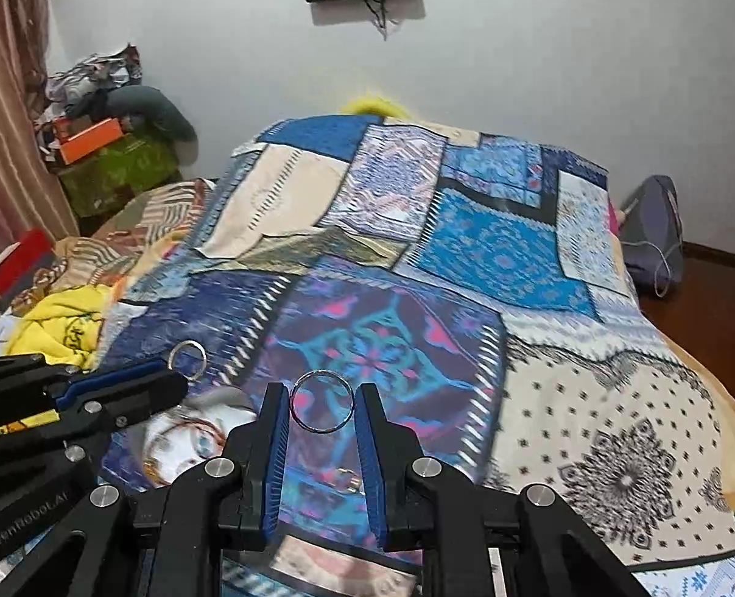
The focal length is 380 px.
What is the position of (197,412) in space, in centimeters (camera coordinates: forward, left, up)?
(24.8, 12.3, -8.4)

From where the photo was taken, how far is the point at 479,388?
273 mm

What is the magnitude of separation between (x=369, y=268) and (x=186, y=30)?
1.599 metres

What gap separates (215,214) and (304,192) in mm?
163

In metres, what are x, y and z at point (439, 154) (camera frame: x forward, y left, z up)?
(0.674, -0.144, 0.272)

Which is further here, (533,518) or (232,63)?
(232,63)

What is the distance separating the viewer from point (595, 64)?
3.229 feet

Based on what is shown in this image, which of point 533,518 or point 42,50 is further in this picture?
point 42,50

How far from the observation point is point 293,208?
0.626 meters

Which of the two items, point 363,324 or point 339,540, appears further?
point 363,324

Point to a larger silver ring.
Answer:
(322, 402)

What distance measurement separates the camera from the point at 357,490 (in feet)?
0.767

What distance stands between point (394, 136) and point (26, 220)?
1745mm

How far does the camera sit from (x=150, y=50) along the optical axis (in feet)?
4.174

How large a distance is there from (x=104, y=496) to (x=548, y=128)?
5.077 feet

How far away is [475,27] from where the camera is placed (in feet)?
3.405

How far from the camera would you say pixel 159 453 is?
8.64 inches

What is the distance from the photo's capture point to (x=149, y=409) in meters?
0.130
